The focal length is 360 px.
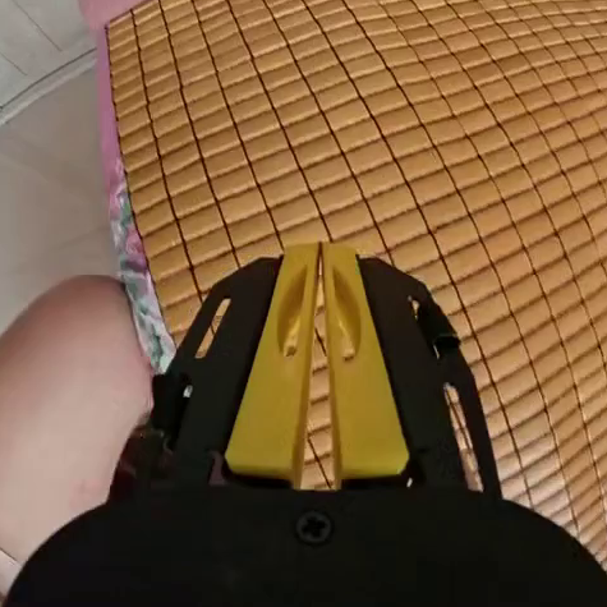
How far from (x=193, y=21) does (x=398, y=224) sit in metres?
0.33

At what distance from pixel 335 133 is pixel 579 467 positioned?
387 millimetres

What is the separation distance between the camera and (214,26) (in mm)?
318

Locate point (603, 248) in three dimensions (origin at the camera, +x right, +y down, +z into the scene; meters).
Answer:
(0.289, -0.042, 0.270)

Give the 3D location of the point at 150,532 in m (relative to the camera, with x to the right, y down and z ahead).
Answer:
(-0.024, 0.037, 0.049)

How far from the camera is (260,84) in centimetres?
31.2

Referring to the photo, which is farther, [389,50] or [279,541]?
[389,50]

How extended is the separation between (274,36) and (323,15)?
0.06 metres

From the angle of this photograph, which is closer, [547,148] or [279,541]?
[279,541]

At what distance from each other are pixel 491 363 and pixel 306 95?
29.7cm

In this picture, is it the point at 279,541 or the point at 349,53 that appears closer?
the point at 279,541

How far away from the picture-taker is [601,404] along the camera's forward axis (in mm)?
258

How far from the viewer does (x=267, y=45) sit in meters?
0.31

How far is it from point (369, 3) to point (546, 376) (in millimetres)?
424

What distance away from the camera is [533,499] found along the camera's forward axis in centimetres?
25.8

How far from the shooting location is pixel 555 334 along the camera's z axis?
10.57 inches

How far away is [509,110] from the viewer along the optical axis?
11.25 inches

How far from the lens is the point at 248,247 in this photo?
302 millimetres

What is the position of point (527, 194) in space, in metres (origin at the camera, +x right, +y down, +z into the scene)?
(0.205, -0.094, 0.280)

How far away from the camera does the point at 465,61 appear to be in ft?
0.96

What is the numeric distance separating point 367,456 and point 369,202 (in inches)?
10.08
